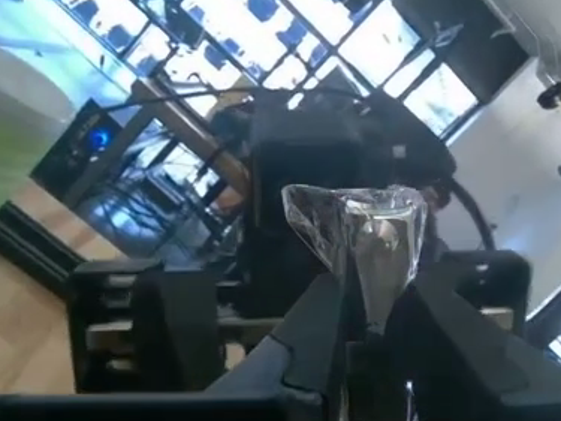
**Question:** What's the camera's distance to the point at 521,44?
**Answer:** 158.0 inches

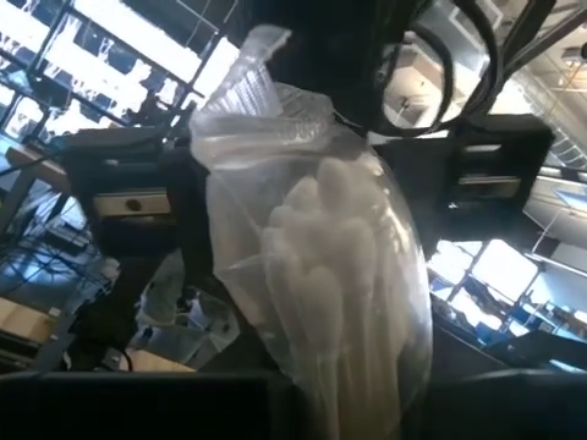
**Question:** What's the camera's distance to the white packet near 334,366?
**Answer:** 2.5 inches

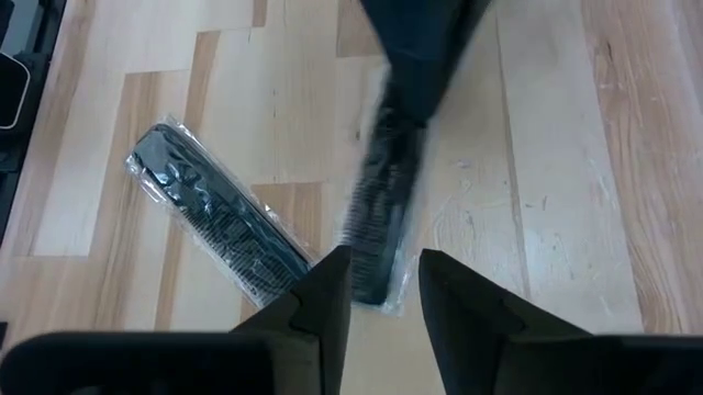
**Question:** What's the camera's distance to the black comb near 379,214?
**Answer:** 6.8 inches

